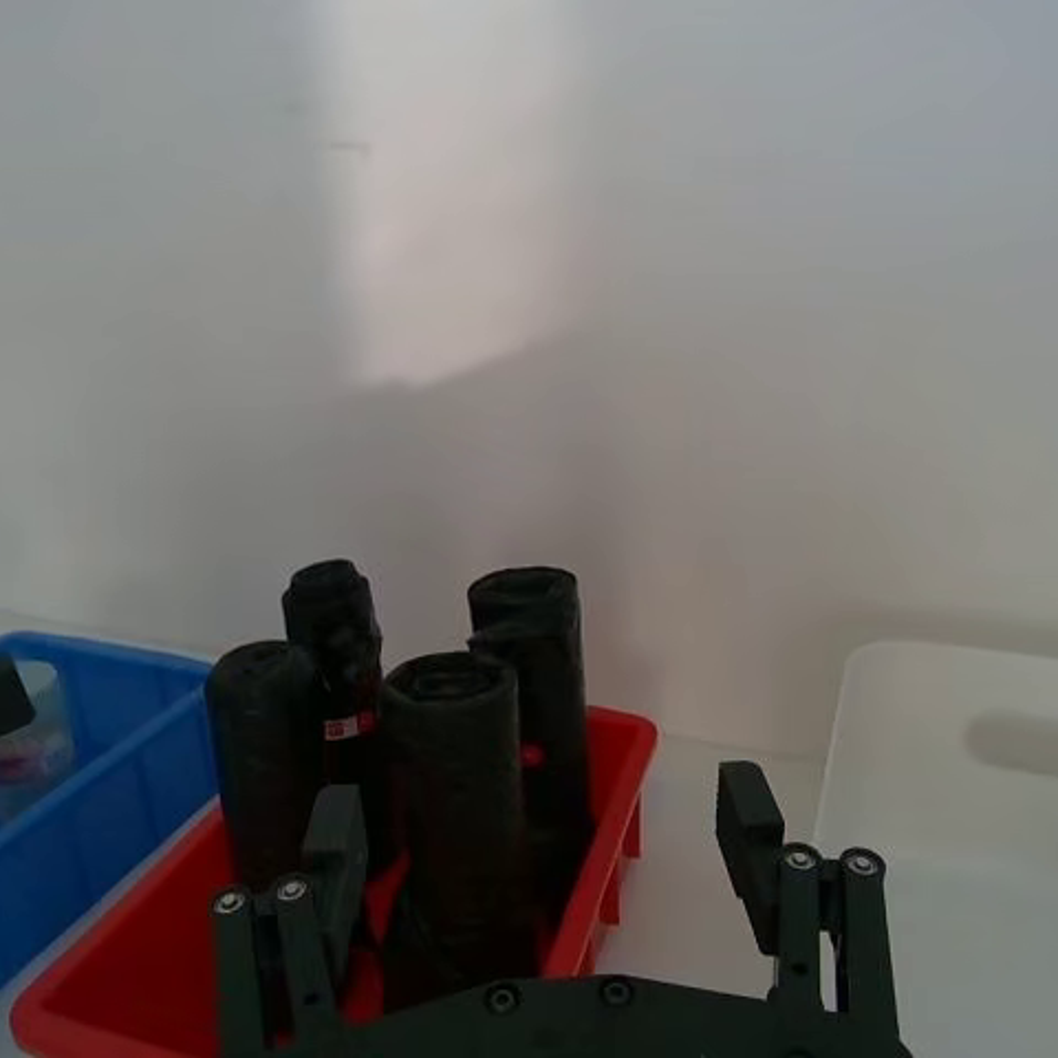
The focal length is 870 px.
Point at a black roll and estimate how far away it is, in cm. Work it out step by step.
Pixel: (527, 616)
Edges: (522, 570), (540, 900)
Span in the image = √((540 - 522)² + (900 - 570)²) = 330 px
Real span ≈ 14.7 cm
Depth = focal length · real span / span in the image = 870 · 14.7 / 330 = 38.8 cm
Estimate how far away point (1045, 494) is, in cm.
41.6
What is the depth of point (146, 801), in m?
0.447
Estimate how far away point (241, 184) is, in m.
0.518
